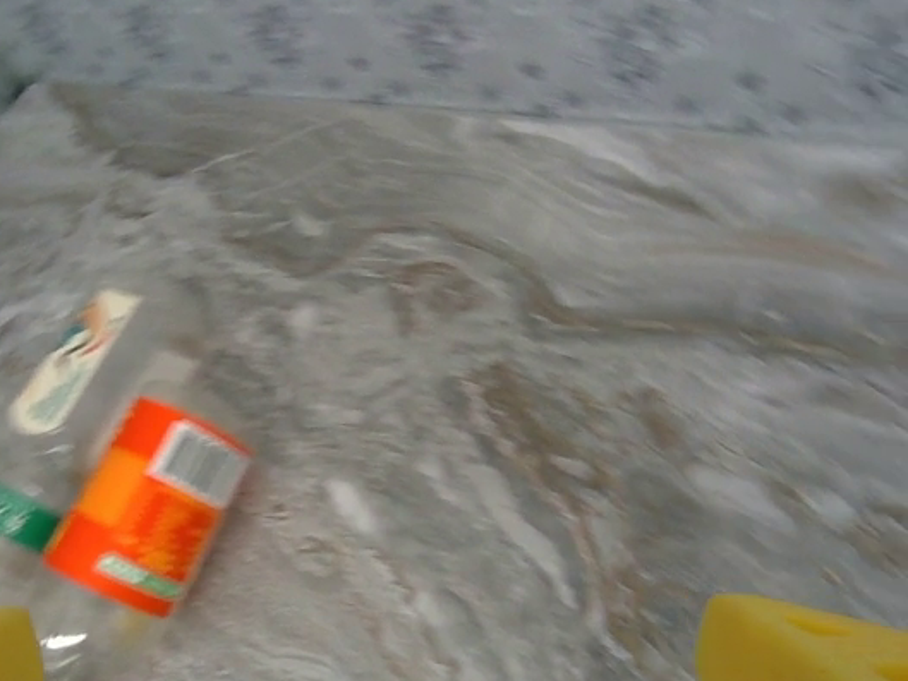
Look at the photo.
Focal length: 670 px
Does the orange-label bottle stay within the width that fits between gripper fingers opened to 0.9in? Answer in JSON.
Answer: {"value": false}
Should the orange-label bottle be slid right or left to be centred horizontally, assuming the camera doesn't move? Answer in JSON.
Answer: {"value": "right"}
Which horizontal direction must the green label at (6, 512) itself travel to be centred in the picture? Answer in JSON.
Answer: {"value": "right"}
